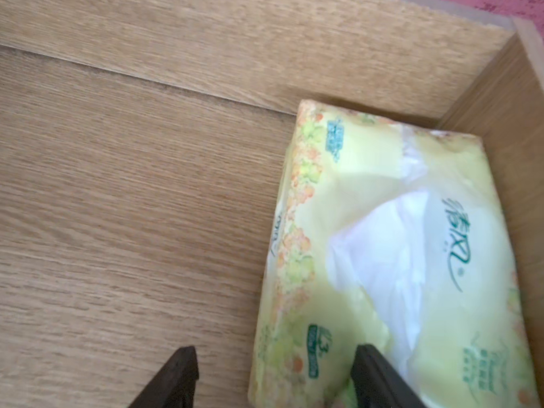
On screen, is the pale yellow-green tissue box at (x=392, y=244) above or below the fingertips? above
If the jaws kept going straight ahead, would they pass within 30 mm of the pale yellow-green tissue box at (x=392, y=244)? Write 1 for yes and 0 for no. 0
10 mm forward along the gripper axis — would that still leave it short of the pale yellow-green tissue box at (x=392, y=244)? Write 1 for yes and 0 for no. 1
